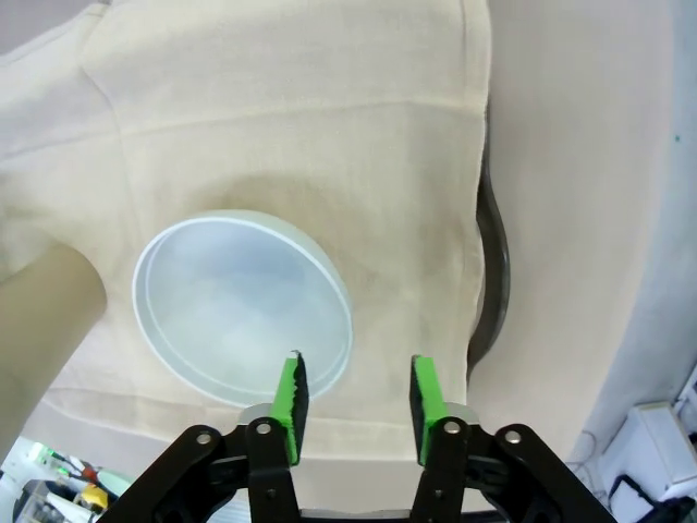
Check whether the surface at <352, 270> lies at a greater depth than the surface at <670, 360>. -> No
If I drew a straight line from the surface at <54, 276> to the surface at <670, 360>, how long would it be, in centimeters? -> Around 205.0 centimetres
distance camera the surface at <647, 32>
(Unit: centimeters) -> Around 13.9 centimetres
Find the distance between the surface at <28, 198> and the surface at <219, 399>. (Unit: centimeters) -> Around 20.4 centimetres
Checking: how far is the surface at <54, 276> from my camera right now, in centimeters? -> Around 20.5 centimetres
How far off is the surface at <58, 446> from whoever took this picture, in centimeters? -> Around 41.6 centimetres
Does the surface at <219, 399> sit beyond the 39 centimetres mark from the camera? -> No
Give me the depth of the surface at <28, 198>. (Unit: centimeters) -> Around 21.9 centimetres
